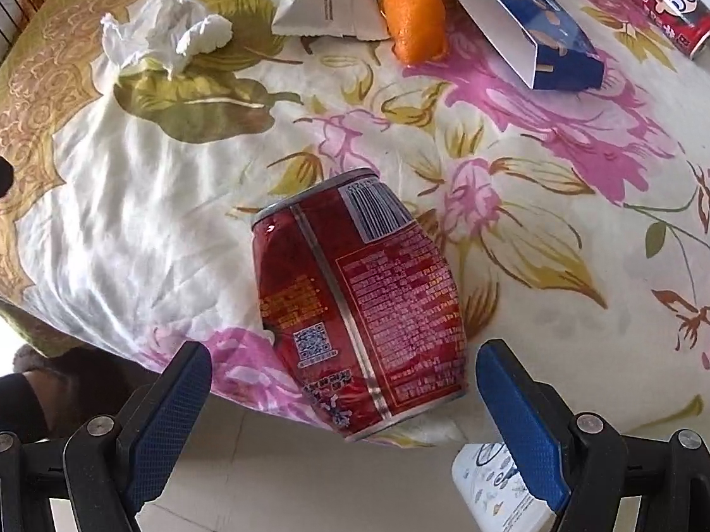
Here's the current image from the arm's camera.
If the blue almond-stick box at column 537, row 38 were pushed directly toward the centre of the photo, which way would it move in the image, left or right? left
If the two vertical halves of the frame changed places, would the blue almond-stick box at column 537, row 38 be found to the right of the centre line? no
